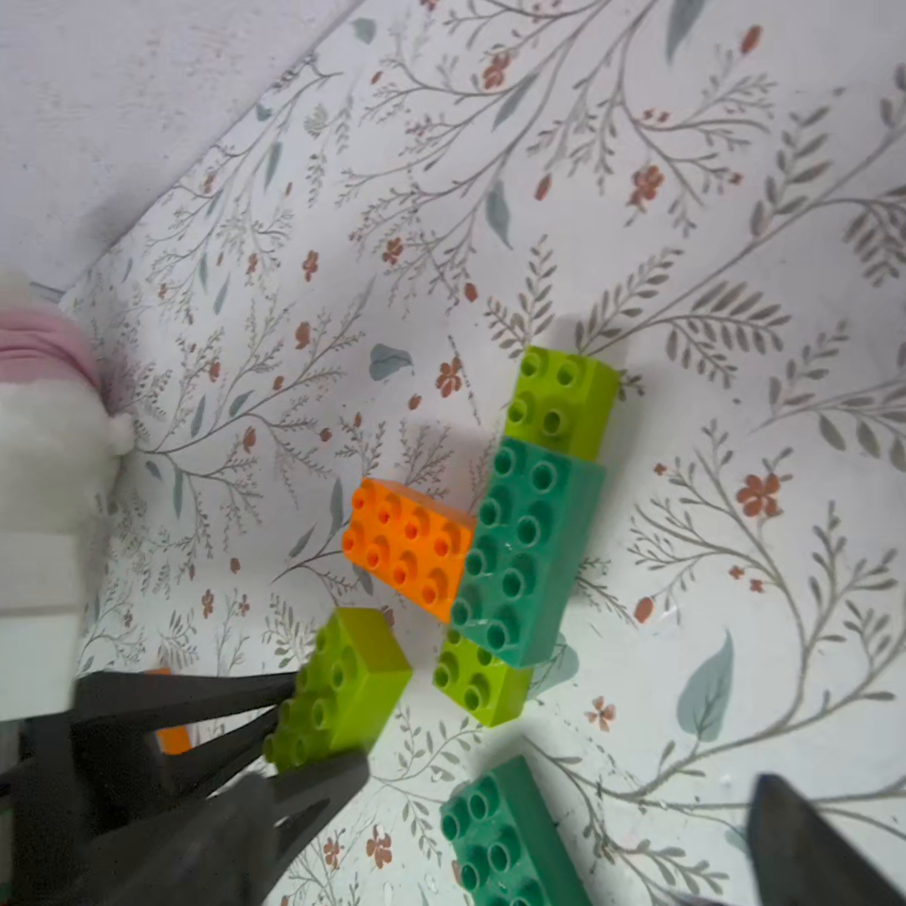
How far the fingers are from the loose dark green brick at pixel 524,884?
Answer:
12.1 cm
